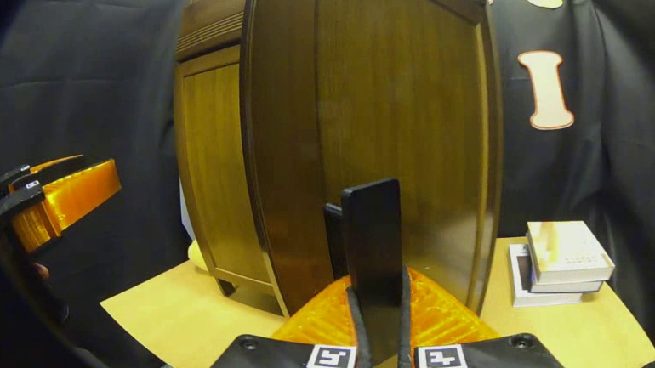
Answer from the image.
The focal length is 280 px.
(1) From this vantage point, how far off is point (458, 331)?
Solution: Estimated at 0.080m.
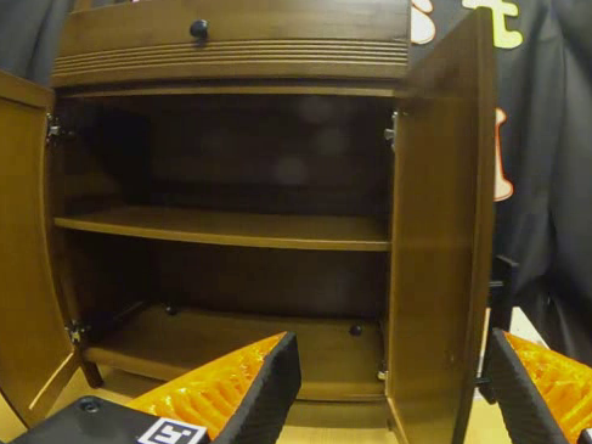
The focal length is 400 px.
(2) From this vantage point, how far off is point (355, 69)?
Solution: Estimated at 0.447m.
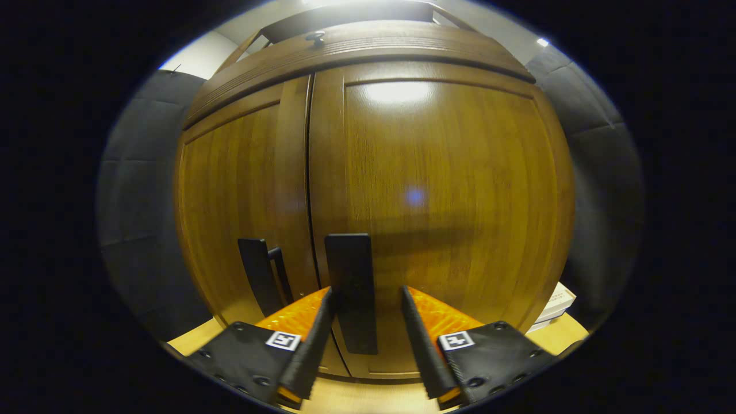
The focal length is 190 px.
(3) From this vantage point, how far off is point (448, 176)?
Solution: Estimated at 0.129m.
